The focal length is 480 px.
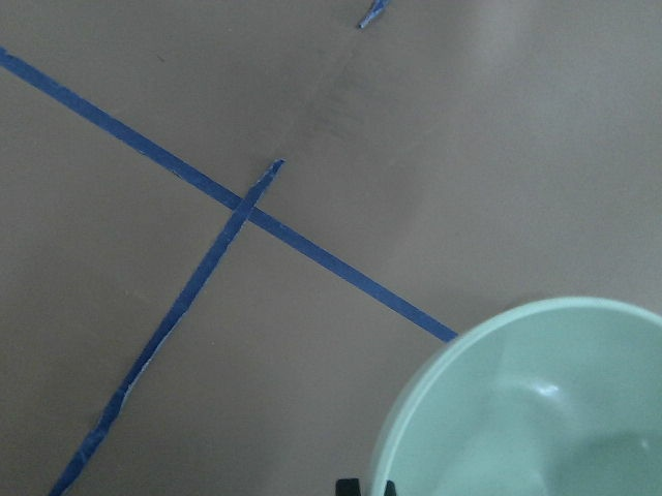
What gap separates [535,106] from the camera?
35.4 centimetres

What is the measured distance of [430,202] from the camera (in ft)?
1.111

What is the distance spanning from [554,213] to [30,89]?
1.186ft

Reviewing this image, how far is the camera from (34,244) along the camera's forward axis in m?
0.291

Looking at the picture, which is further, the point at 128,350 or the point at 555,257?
the point at 555,257

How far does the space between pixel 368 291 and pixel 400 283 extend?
2.4 cm

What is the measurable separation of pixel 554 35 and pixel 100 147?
330mm

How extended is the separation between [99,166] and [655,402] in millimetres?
314

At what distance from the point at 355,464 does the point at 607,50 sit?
0.360 metres

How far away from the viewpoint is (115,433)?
0.980ft

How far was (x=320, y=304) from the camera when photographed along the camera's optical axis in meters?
0.324

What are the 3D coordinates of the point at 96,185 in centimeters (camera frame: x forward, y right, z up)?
(29.7, -14.5, 4.0)

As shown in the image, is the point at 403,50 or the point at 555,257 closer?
the point at 403,50

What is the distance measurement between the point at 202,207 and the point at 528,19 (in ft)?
0.895

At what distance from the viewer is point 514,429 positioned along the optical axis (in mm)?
204

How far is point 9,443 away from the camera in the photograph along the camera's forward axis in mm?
288

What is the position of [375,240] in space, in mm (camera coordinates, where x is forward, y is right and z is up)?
(331, 31, 7)

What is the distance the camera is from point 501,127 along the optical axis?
349 mm

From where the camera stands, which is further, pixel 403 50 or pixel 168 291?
pixel 403 50

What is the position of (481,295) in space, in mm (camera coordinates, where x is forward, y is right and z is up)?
(346, 108, -32)

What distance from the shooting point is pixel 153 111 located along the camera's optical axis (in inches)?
11.94
